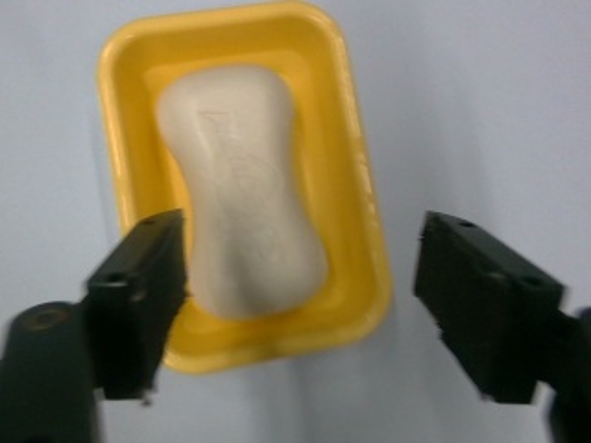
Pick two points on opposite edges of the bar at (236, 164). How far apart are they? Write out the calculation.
True size ≈ 8.9 cm
Edge pixels: (217, 68), (266, 314)
Apparent size = √((266 − 217)² + (314 − 68)²) = 251 px
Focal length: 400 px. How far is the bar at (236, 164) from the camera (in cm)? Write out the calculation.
Depth = focal length × true size / apparent size = 400 × 8.9 / 251 = 14.2 cm
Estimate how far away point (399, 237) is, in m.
0.186
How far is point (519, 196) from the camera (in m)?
0.192
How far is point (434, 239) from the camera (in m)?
0.082
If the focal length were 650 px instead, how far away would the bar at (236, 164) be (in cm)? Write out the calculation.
Depth = focal length × true size / apparent size = 650 × 8.9 / 251 = 23.0 cm
